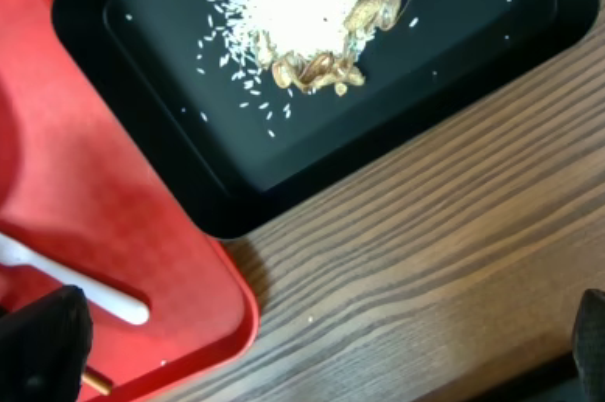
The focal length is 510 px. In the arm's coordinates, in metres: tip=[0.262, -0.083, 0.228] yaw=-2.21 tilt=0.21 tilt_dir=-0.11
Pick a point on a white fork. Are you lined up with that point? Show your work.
White fork: pixel (10, 252)
Where the gripper would land: (373, 94)
Error right in the picture ~ -0.276 m
Error up in the picture ~ -0.132 m
Picture right, in the arm's axes = (cos(yaw), sin(yaw)) = (cos(-2.21), sin(-2.21)) = (-0.597, -0.803)
Picture up, in the arm's axes = (-sin(yaw), cos(yaw)) = (0.803, -0.597)
Move = error right * picture right + error up * picture up = -0.276 * (-0.597, -0.803) + (-0.132) * (0.803, -0.597) = (0.059, 0.300) m
New position = tip + move = (0.262, -0.083) + (0.059, 0.300) = (0.321, 0.217) m
Length of the move = sqrt(0.059**2 + 0.300**2) = 0.306 m
Lined up (within 0.02 m)? 0.306 >= 0.02, so no
